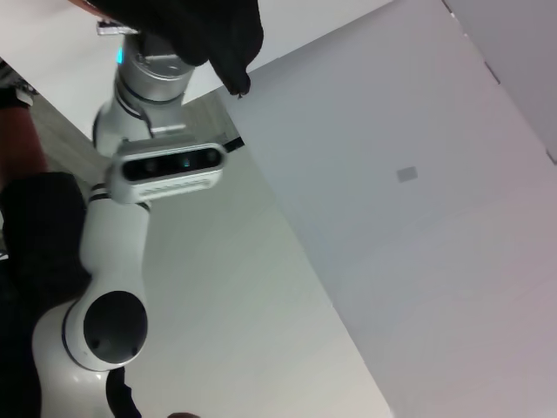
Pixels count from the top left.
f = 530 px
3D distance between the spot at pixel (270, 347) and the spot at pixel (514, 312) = 168.5 cm
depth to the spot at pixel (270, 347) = 236.8 cm
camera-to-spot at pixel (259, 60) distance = 83.9 cm
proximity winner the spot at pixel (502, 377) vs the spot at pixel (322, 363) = The spot at pixel (502, 377)
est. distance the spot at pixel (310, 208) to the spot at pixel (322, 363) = 161.2 cm
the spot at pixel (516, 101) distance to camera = 84.3 cm
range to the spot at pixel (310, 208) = 86.4 cm
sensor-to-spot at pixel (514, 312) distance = 80.1 cm
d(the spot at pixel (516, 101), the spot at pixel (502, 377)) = 42.2 cm
